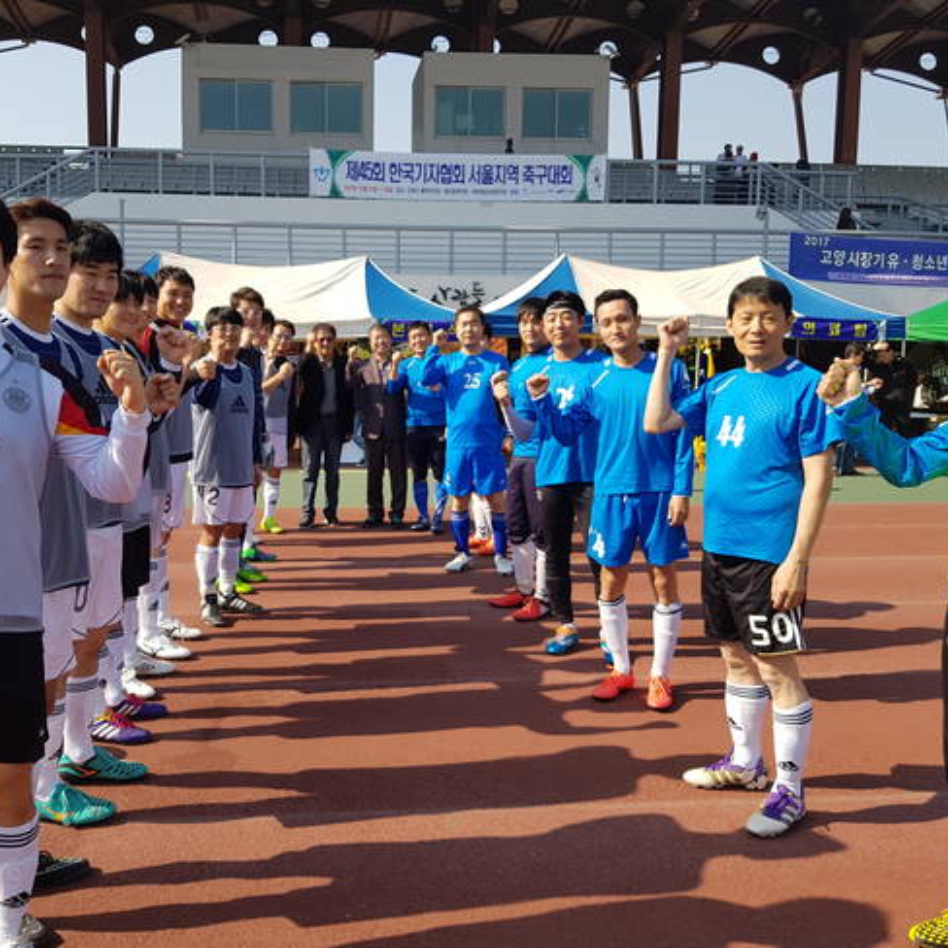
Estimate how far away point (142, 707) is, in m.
3.904
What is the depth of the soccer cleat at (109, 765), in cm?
324.9
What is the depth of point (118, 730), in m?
3.537
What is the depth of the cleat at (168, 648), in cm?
473.4
